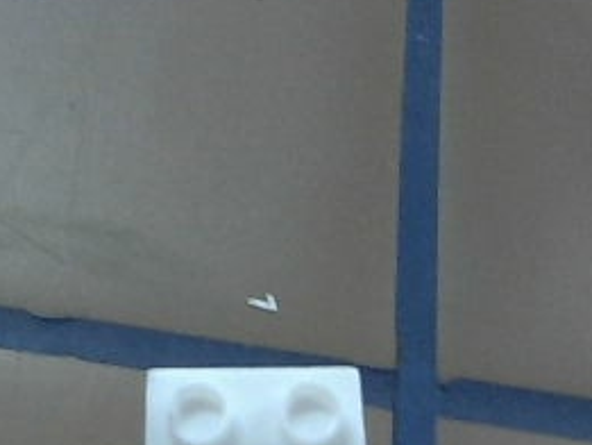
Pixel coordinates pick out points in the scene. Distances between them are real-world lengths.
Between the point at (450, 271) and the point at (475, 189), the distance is 24 millimeters.
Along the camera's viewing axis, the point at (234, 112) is 275 millimeters out.
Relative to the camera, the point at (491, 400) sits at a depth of 249 millimeters.
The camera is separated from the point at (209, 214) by 261 millimeters.
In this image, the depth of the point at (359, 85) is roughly 283 millimeters.
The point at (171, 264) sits 255 millimeters from the camera.
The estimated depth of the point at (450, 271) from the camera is 262 millimeters.
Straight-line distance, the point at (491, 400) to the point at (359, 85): 88 millimeters.
